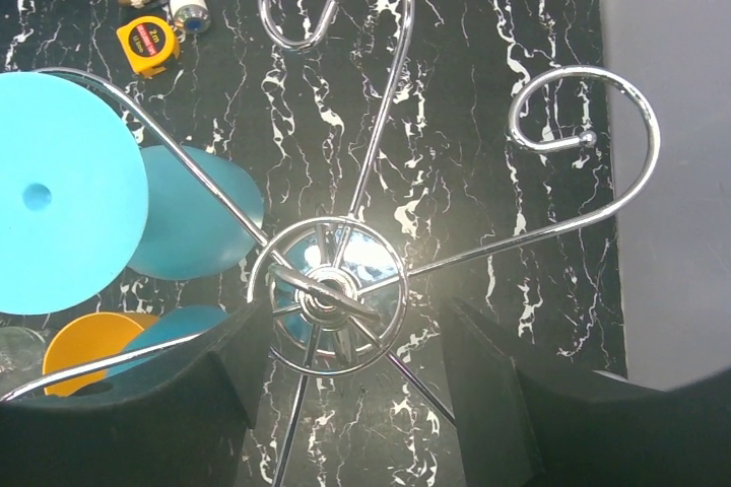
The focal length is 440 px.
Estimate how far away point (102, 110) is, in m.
0.136
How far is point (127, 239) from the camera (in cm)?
13.7
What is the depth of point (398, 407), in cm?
46.6
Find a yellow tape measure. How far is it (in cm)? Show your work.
Pixel: (146, 36)
Edges: (126, 56), (174, 32)
Apparent span = sqrt((174 - 126)**2 + (56 - 32)**2) = 54 px
Real span ~ 5.8 cm
Distance from the camera = focal length * real span / apparent span = 440 * 5.8 / 54 = 47.3 cm
